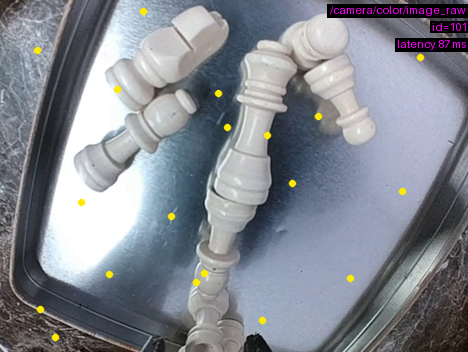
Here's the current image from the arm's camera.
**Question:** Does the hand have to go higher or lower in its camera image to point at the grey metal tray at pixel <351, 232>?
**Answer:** Up

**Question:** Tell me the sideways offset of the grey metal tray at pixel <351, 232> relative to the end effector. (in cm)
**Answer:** Right 5.9 cm

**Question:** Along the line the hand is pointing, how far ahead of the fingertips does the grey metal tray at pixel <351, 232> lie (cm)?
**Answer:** 3.1 cm

